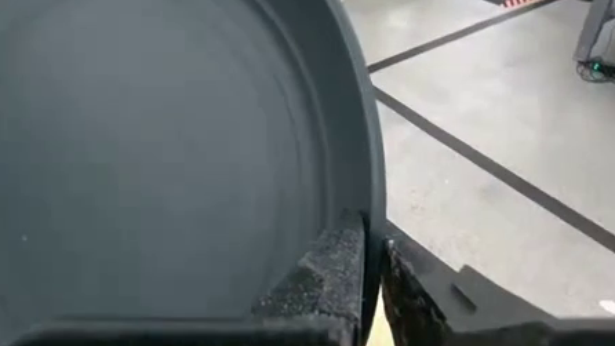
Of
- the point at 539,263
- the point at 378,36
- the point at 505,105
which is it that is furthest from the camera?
the point at 378,36

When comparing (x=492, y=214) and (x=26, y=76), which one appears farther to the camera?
(x=492, y=214)

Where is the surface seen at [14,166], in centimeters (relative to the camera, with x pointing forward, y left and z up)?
(14.7, 9.5, 0.2)

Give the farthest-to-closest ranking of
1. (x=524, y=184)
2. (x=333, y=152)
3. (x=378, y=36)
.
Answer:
1. (x=378, y=36)
2. (x=524, y=184)
3. (x=333, y=152)

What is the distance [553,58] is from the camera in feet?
7.206

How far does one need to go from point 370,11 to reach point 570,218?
1700 mm

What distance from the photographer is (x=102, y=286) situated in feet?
0.470

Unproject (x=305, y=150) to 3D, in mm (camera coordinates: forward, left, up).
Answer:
(133, 1, 7)

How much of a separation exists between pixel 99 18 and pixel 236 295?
0.097 m

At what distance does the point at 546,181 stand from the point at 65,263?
1.739 m

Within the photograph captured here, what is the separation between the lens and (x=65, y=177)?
14.4cm

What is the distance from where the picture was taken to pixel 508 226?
1.454 m

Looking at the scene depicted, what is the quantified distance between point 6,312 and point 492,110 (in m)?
1.996

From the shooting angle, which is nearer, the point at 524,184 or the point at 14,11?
the point at 14,11

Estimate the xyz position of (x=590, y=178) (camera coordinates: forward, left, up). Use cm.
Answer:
(160.3, -104.0, -2.0)

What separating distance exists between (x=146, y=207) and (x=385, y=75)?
6.850ft

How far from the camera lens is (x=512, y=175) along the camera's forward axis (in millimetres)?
1623

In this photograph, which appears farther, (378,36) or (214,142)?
(378,36)

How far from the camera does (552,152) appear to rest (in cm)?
170.8

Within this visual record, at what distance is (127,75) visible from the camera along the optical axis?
14.0 centimetres

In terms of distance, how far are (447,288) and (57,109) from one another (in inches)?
5.21

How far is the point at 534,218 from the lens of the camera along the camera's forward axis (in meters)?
1.474

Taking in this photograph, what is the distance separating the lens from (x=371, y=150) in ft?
0.362
